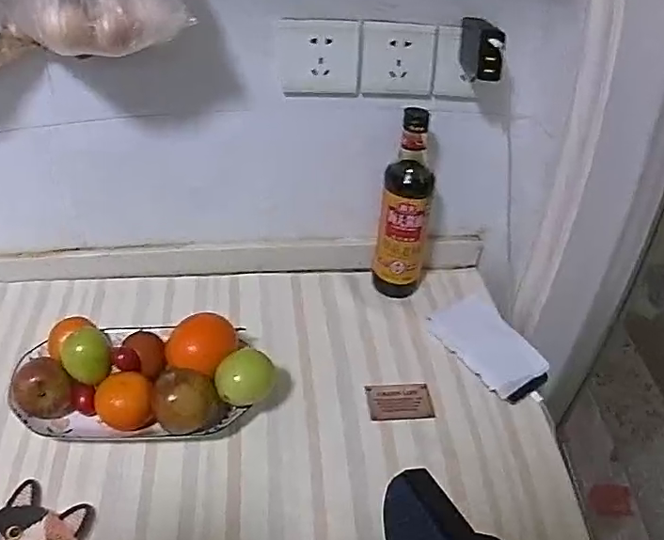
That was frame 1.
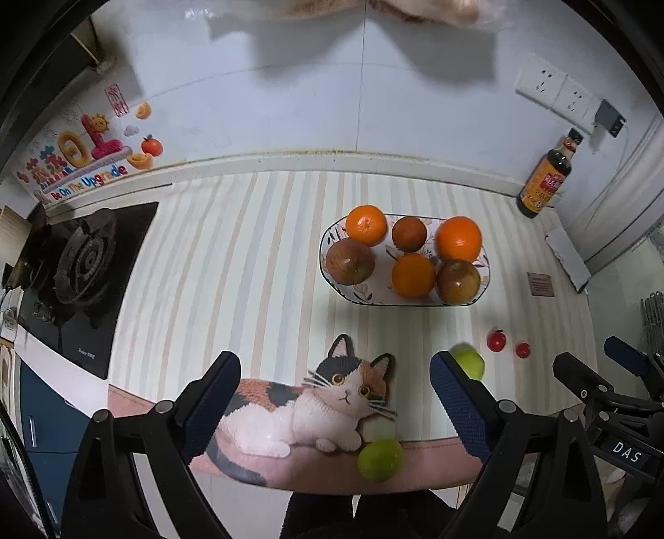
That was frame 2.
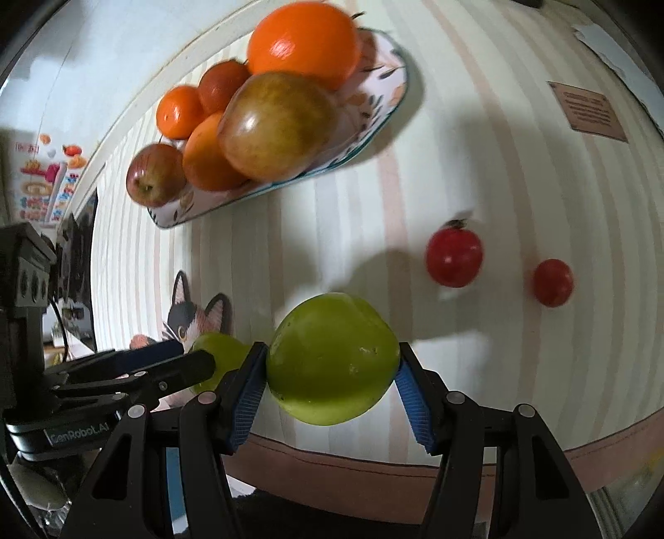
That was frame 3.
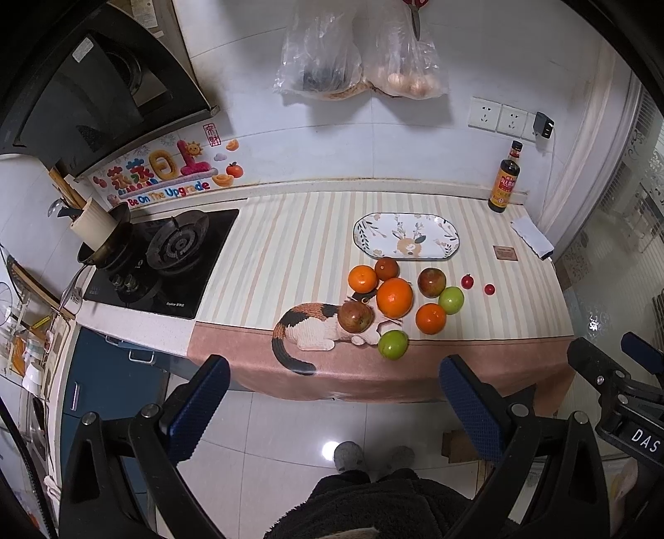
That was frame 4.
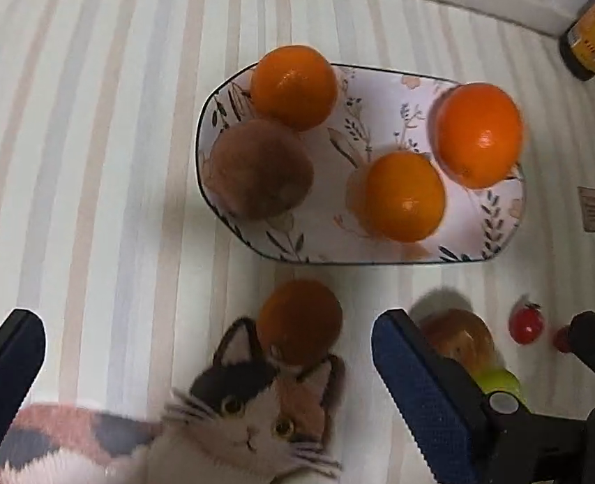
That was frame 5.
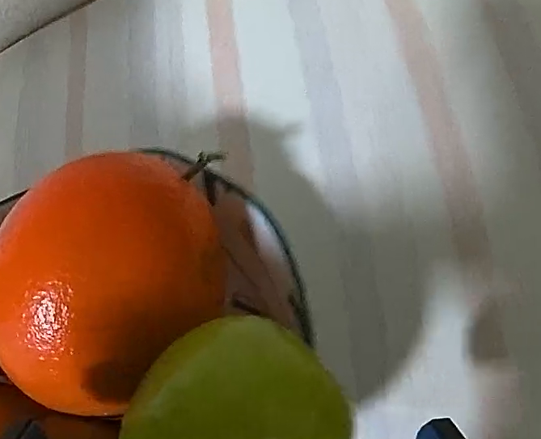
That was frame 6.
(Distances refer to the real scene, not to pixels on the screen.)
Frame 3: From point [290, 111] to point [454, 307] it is 13.2 cm.
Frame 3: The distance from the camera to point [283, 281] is 17.6 cm.
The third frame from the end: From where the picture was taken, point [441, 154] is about 61.9 cm away.
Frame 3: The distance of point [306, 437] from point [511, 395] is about 14.9 cm.
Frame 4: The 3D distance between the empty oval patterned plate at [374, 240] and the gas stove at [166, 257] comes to 63.3 cm.
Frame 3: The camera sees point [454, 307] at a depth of 13.3 cm.
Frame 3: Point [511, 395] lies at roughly 11.6 cm from the camera.
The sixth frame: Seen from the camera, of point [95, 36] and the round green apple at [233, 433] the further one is point [95, 36].
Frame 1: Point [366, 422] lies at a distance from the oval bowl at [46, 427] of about 33.8 cm.
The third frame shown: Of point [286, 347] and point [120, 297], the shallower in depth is point [286, 347].
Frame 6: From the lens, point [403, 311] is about 17.1 cm away.
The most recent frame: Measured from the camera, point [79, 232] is 12.7 cm away.
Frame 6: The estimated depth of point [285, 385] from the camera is 10.6 cm.
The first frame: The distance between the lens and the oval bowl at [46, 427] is 53.0 cm.
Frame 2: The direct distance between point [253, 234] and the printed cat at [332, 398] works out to 29.2 cm.
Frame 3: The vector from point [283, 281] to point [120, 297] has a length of 32.0 cm.
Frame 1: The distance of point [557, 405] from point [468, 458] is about 31.7 cm.
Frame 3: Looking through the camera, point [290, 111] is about 9.6 cm away.
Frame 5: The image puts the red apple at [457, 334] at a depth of 26.6 cm.
